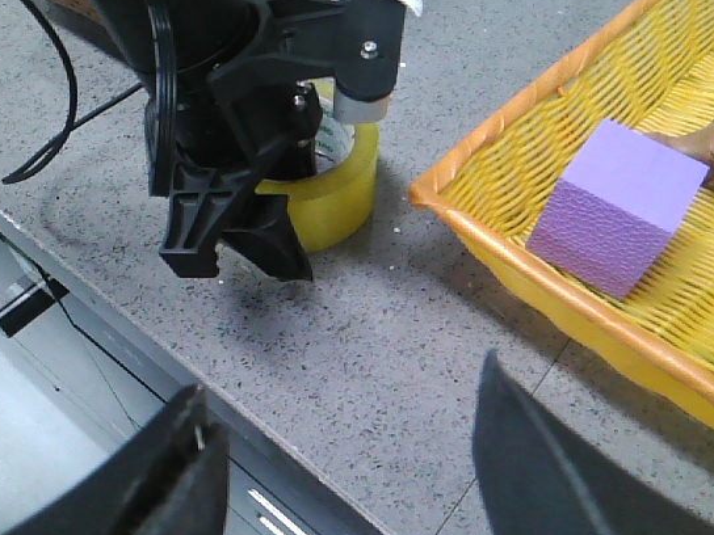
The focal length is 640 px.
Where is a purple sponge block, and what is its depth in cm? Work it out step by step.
Location: (618, 203)
Edges: (578, 277), (653, 140)
Size in pixels = √((653 − 578)² + (277 − 140)²) = 156 px
True size ≈ 8.1 cm
Depth = focal length × true size / size in pixels = 640 × 8.1 / 156 = 33.2 cm
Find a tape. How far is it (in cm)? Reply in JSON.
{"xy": [330, 203], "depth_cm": 36.6}
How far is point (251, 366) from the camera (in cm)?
34.6
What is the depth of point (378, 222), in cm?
41.0
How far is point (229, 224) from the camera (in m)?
0.297
